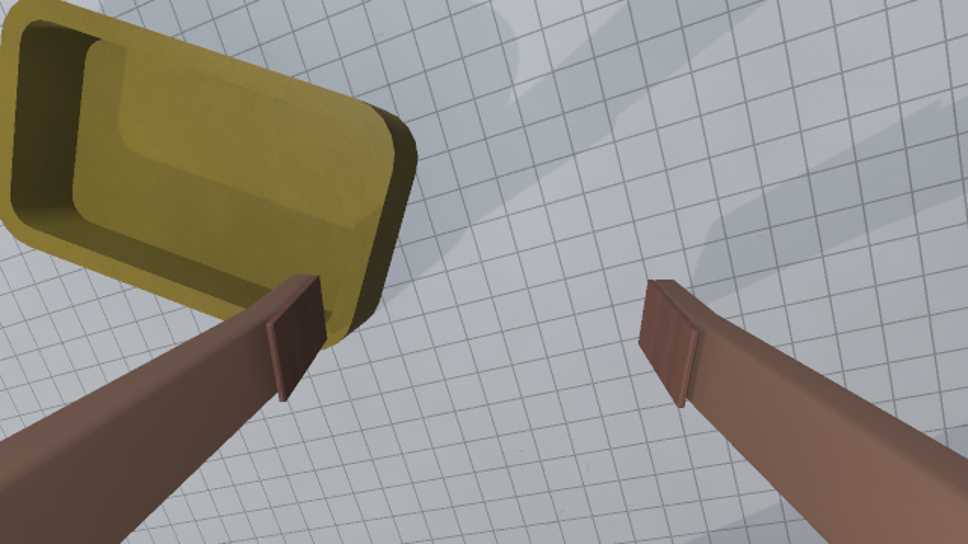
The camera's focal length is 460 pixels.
Laterally, the tray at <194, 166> lies away from the gripper tips by 0.101m to the left.
Centering the claw on the point at <764, 170> means moving it 0.083m to the right and 0.040m up.
The forward offset of the tray from the gripper's fingertips along the gripper's pointing direction is 0.036m.
In the comparison of the point at <94, 43> and the point at <539, 182>, the gripper's nearest is the point at <539, 182>.
Along where the gripper points, the separation between its tips and the point at <764, 170> is 0.013m.
To point straight at the tray, the robot's hand shifts in its camera picture up.
